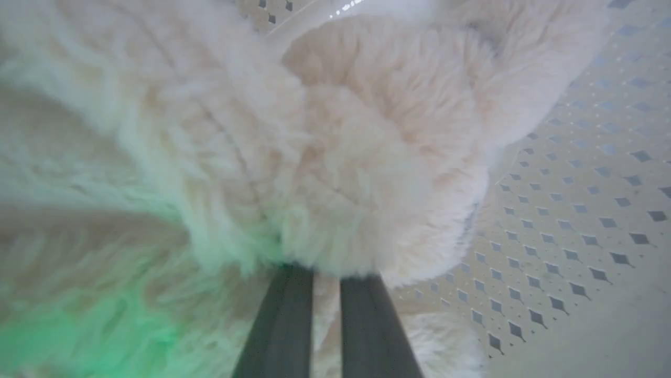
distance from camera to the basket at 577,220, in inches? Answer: It's roughly 5.6 inches from the lens.
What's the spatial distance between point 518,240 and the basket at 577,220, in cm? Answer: My estimate is 3.3 centimetres.
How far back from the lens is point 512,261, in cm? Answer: That's 15.7 centimetres.
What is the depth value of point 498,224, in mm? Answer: It's 178 millimetres away.
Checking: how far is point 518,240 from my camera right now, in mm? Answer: Close to 162 millimetres.
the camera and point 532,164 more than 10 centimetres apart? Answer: yes
